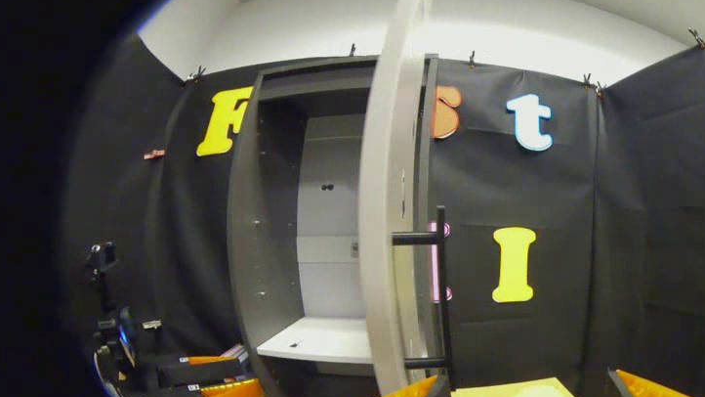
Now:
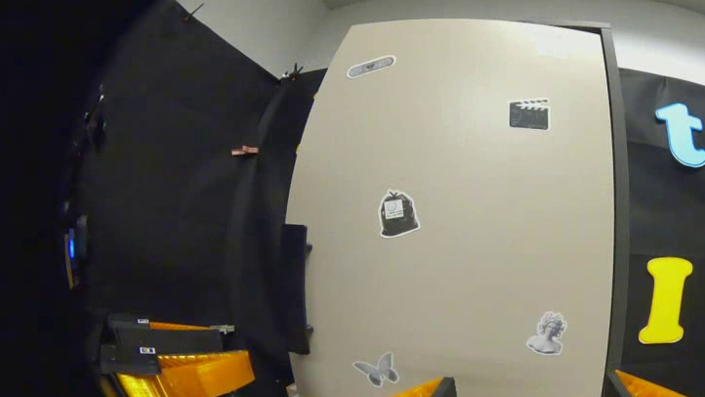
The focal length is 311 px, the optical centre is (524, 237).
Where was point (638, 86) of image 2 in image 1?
[495, 80]
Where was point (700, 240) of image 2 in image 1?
[543, 211]
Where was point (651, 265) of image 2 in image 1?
[497, 234]
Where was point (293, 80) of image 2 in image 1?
[196, 82]
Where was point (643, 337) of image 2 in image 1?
[496, 297]
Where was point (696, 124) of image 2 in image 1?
[545, 113]
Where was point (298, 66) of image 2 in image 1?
[202, 67]
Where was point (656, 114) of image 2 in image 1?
[507, 105]
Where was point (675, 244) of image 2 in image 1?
[518, 216]
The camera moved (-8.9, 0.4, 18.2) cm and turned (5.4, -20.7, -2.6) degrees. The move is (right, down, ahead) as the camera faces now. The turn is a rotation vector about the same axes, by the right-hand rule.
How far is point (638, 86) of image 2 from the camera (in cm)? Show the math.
In image 1: (495, 80)
Lens distortion: too large to triangulate
Estimated depth: about 92.7 cm
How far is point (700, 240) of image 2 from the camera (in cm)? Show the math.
In image 1: (543, 211)
Lens distortion: too large to triangulate
Estimated depth: about 90.7 cm
